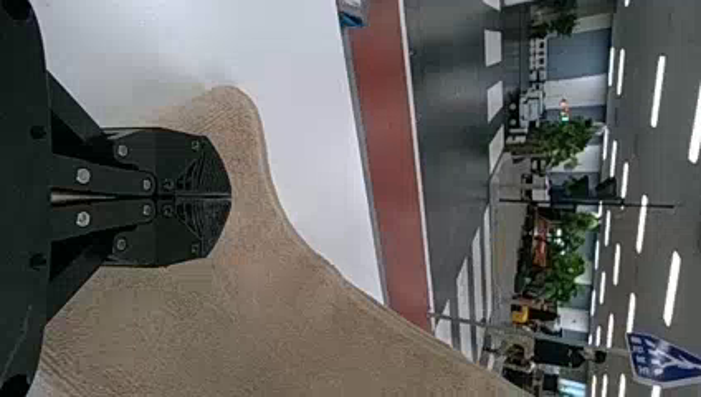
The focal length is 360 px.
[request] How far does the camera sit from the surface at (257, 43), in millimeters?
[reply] 292 mm
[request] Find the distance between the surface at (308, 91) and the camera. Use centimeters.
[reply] 35.6 cm
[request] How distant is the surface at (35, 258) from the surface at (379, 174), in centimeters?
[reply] 229.8 cm
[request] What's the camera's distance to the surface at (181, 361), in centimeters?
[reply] 23.0 cm
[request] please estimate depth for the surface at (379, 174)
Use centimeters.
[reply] 237.8 cm
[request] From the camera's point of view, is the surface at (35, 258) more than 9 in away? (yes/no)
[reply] no
